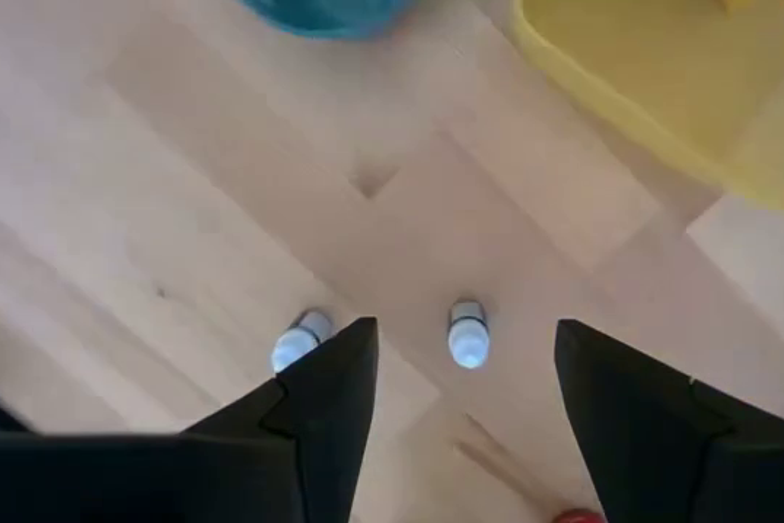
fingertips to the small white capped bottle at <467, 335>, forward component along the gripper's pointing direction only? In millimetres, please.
80mm
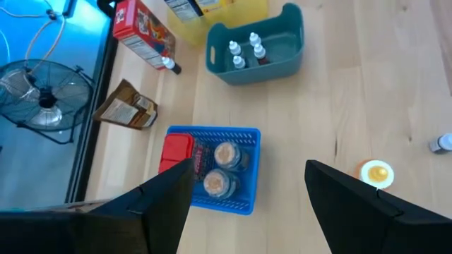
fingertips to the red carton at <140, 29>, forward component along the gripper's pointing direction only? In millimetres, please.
331mm
